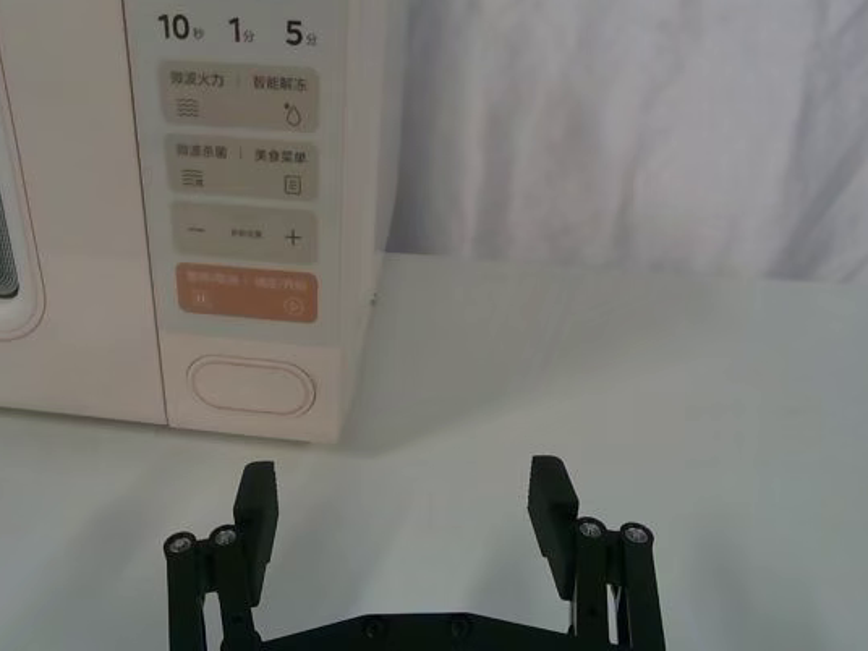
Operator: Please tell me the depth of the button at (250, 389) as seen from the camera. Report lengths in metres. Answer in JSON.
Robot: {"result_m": 0.280}
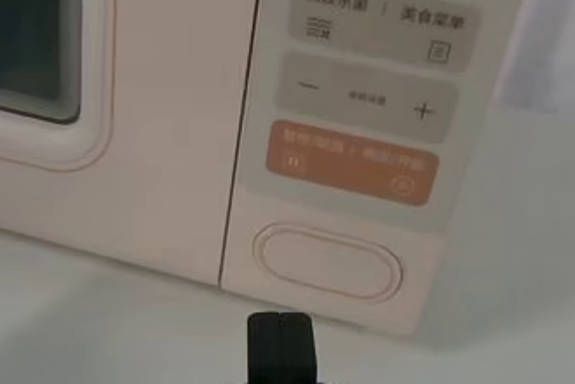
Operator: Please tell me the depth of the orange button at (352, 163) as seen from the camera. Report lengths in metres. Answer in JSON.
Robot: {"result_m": 0.240}
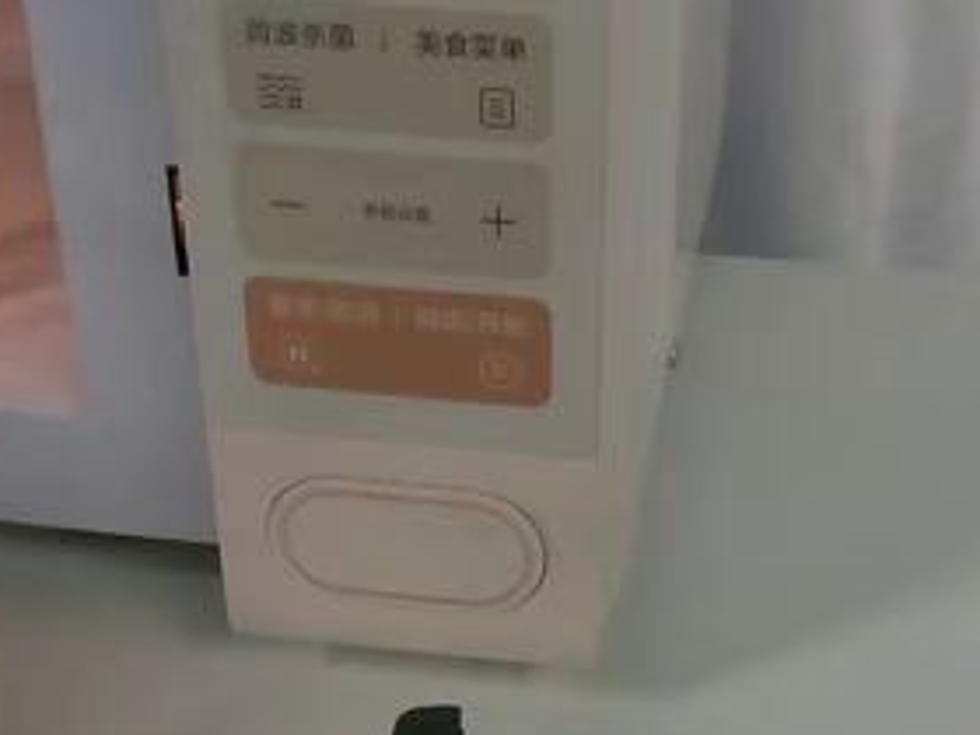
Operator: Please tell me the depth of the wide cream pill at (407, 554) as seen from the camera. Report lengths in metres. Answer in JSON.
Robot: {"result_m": 0.281}
